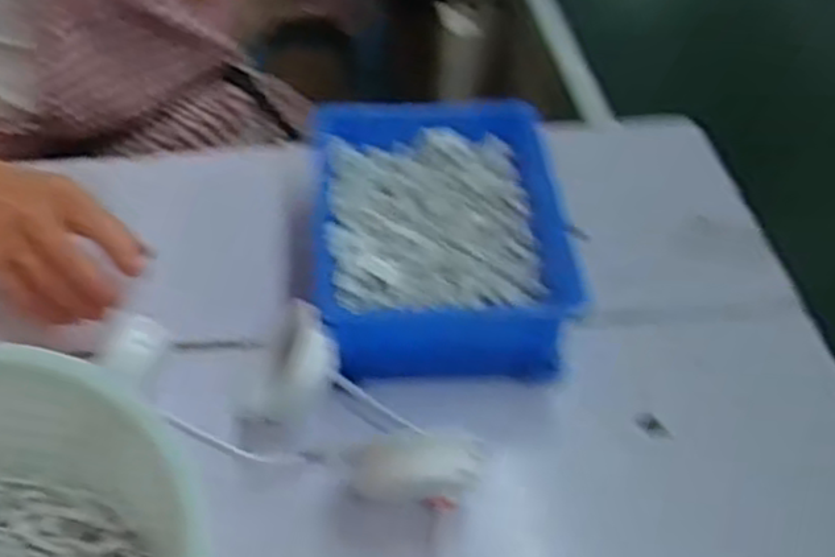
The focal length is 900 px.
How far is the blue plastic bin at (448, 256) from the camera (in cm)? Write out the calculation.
Edge pixels: (444, 103), (444, 376)
True size ≈ 17.5 cm
Apparent size = 376 - 103 = 273 px
Depth = focal length · true size / apparent size = 900 · 17.5 / 273 = 57.7 cm
